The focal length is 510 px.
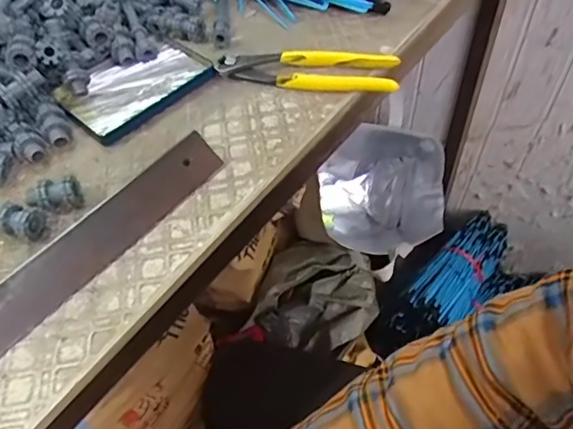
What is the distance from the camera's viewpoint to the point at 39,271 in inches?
13.08

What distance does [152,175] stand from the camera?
1.257 feet

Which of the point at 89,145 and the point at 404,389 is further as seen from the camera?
the point at 89,145

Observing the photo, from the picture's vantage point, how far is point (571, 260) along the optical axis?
41.51 inches

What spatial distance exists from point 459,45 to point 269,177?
0.58m

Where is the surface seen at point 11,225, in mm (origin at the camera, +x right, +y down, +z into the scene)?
(-197, 8, 363)

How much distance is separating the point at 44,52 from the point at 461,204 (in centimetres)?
91.5

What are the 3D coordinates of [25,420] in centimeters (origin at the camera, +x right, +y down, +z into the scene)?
(-15.0, 11.9, 29.2)

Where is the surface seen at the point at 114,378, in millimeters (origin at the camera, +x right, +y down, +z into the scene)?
(-119, 114, 353)

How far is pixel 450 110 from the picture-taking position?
0.98 m

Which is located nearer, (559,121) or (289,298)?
(559,121)

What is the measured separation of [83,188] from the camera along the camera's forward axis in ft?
1.33

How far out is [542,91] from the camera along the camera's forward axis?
2.691 feet

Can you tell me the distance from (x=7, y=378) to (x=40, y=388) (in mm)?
24

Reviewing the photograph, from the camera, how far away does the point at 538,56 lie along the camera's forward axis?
0.81 m

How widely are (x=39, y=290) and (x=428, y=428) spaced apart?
260 millimetres

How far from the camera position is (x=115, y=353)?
324mm

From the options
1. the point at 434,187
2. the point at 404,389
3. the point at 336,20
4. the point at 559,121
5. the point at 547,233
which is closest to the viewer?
the point at 404,389

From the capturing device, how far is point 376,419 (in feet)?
1.06

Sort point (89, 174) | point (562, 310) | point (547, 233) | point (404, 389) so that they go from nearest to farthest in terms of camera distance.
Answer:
point (562, 310), point (404, 389), point (89, 174), point (547, 233)

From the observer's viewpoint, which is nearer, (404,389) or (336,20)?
(404,389)

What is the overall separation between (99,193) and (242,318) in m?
0.72

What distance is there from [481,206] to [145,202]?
2.919 feet
